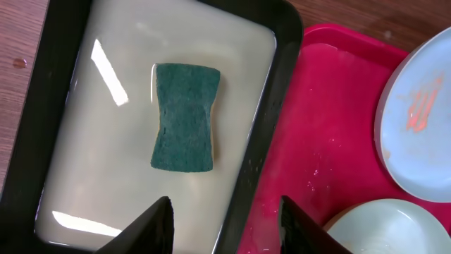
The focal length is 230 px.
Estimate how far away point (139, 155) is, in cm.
21.5
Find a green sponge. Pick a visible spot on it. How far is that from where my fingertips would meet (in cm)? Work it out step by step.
Where the fingertips would meet: at (223, 208), depth ≈ 9.5 cm
Green sponge: at (187, 82), depth ≈ 18.7 cm
Forward = object depth - fingertip depth = 18.7 - 9.5 = 9.2 cm
Right of the fingertips ≈ -3.1 cm
Down from the fingertips ≈ -7.1 cm
Straight-line distance = sqrt(forward^2 + right^2 + down^2) = sqrt(9.2^2 + (-3.1)^2 + (-7.1)^2) = 12.0 cm
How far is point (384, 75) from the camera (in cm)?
24.1
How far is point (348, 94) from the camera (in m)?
0.24
